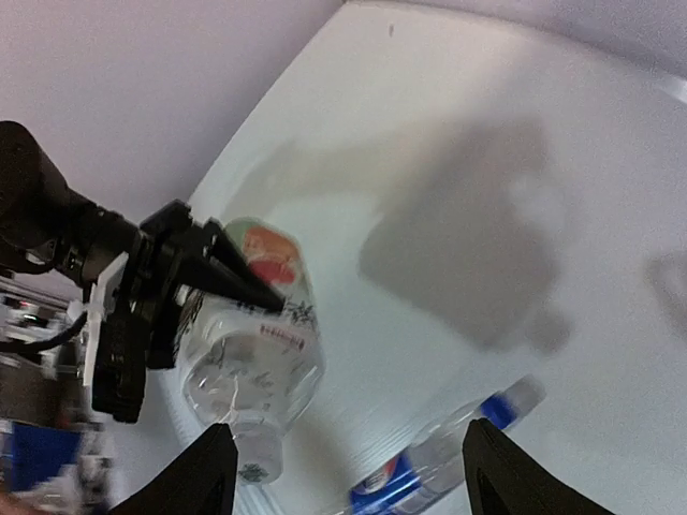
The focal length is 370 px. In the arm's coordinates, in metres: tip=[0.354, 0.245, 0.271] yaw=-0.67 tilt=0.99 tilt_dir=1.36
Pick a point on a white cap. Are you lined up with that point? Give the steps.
White cap: pixel (259, 440)
Where the gripper would land if lowered straight down: (504, 407)
Offset right in the image: about -0.078 m
Offset up in the image: about -0.006 m
Image right, in the arm's axes = (cos(yaw), sin(yaw)) = (cos(-0.67), sin(-0.67)) = (0.784, -0.621)
Image up, in the arm's axes = (-sin(yaw), cos(yaw)) = (0.621, 0.784)
Move = offset right * image right + offset up * image up = -0.078 * (0.784, -0.621) + (-0.006) * (0.621, 0.784) = (-0.065, 0.044) m
Target = tip + move = (0.354, 0.245) + (-0.065, 0.044) = (0.289, 0.289) m
Distance to move = sqrt((-0.065)^2 + 0.044^2) = 0.078 m
Lined up (within 0.02 m)? 0.078 >= 0.02, so no
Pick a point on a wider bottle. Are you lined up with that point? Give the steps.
Wider bottle: pixel (251, 365)
Where the gripper would land if lowered straight down: (504, 407)
Offset right in the image: about -0.093 m
Offset up in the image: about 0.034 m
Image right, in the arm's axes = (cos(yaw), sin(yaw)) = (cos(-0.67), sin(-0.67)) = (0.784, -0.621)
Image up, in the arm's axes = (-sin(yaw), cos(yaw)) = (0.621, 0.784)
Move = offset right * image right + offset up * image up = -0.093 * (0.784, -0.621) + 0.034 * (0.621, 0.784) = (-0.052, 0.084) m
Target = tip + move = (0.354, 0.245) + (-0.052, 0.084) = (0.302, 0.329) m
Distance to move = sqrt((-0.052)^2 + 0.084^2) = 0.099 m
Lined up (within 0.02 m)? 0.099 >= 0.02, so no
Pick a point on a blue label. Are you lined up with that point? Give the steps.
Blue label: pixel (376, 496)
Where the gripper would land if lowered straight down: (504, 407)
Offset right in the image: about -0.114 m
Offset up in the image: about -0.074 m
Image right, in the arm's axes = (cos(yaw), sin(yaw)) = (cos(-0.67), sin(-0.67)) = (0.784, -0.621)
Image up, in the arm's axes = (-sin(yaw), cos(yaw)) = (0.621, 0.784)
Move = offset right * image right + offset up * image up = -0.114 * (0.784, -0.621) + (-0.074) * (0.621, 0.784) = (-0.135, 0.013) m
Target = tip + move = (0.354, 0.245) + (-0.135, 0.013) = (0.219, 0.258) m
Distance to move = sqrt((-0.135)^2 + 0.013^2) = 0.136 m
Lined up (within 0.02 m)? 0.136 >= 0.02, so no
